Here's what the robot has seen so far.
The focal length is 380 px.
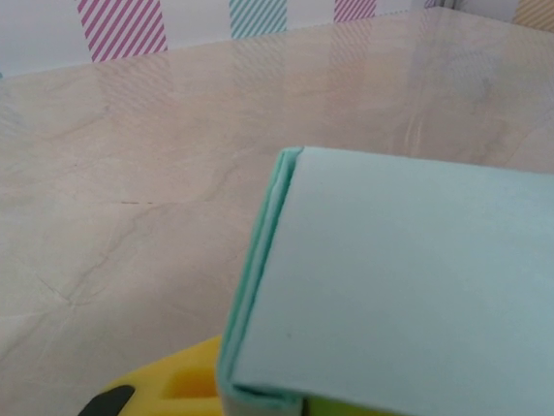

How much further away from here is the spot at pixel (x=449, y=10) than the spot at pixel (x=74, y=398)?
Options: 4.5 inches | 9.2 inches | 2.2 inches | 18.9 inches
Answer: 18.9 inches
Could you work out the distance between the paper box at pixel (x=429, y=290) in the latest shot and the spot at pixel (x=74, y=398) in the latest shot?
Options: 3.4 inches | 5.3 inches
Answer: 5.3 inches
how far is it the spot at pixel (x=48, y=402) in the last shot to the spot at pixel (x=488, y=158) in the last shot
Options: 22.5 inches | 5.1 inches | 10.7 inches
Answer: 10.7 inches
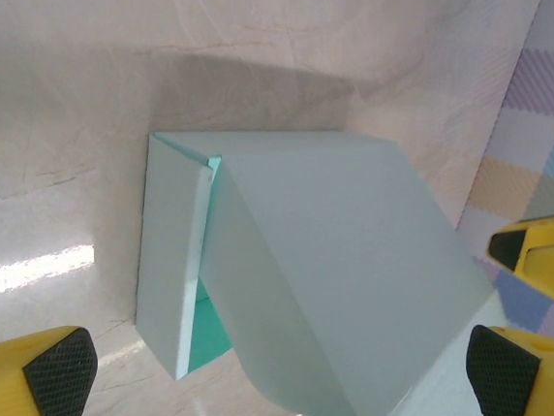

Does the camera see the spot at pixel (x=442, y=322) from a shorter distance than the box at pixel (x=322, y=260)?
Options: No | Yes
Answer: No
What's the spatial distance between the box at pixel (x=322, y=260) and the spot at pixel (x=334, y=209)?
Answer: 1.1 inches
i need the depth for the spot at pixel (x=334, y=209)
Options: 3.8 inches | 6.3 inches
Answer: 6.3 inches
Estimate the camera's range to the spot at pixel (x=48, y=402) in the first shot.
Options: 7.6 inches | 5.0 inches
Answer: 5.0 inches
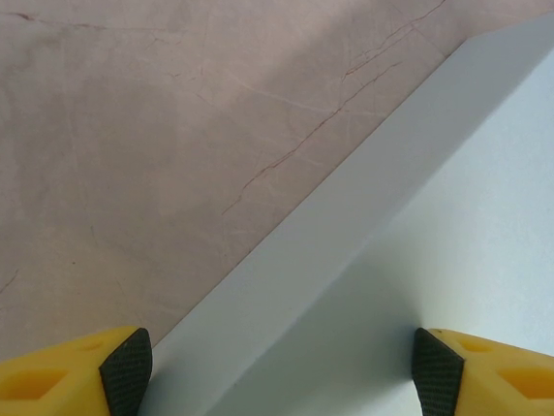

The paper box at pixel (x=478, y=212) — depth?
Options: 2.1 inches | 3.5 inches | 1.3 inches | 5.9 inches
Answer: 3.5 inches
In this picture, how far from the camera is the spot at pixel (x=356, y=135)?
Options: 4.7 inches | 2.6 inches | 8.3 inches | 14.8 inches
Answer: 4.7 inches
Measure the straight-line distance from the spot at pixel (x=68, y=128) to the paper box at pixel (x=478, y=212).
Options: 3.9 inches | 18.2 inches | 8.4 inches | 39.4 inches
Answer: 3.9 inches
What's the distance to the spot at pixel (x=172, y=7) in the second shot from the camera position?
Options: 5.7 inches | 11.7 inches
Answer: 5.7 inches
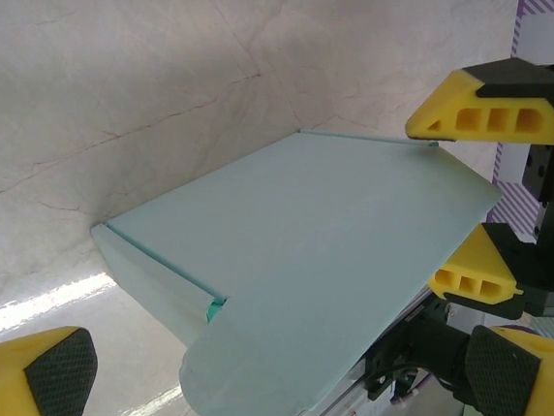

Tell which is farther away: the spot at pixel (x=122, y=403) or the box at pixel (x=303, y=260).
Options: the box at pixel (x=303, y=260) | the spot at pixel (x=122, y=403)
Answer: the spot at pixel (x=122, y=403)
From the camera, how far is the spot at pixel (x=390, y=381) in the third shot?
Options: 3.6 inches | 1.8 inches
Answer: 3.6 inches
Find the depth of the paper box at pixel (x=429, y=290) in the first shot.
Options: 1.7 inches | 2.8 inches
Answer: 1.7 inches
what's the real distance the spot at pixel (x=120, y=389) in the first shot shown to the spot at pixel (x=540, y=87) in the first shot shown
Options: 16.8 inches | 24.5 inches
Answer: 16.8 inches
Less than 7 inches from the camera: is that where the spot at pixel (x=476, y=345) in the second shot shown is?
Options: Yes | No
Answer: Yes
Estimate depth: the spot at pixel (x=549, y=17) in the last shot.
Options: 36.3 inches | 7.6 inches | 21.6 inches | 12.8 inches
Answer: 21.6 inches
